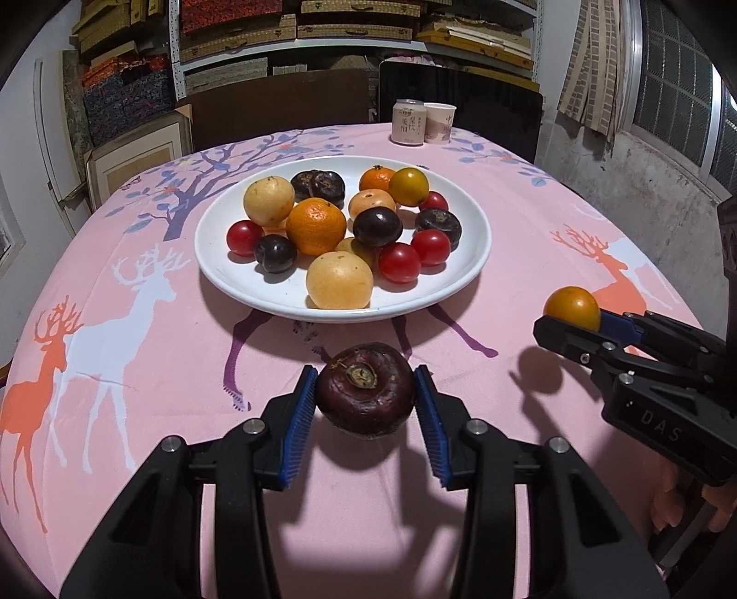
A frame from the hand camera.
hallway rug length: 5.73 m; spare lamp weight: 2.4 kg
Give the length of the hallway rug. 5.73 m
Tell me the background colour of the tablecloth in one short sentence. The tablecloth's background is pink.
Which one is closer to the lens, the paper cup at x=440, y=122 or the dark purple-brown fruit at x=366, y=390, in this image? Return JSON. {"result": "dark purple-brown fruit"}
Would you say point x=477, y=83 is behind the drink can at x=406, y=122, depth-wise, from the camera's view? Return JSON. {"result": true}
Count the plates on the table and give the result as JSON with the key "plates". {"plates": 1}
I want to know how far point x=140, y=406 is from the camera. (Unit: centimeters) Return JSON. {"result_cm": 13.3}
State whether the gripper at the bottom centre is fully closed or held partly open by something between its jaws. Partly open, gripping something
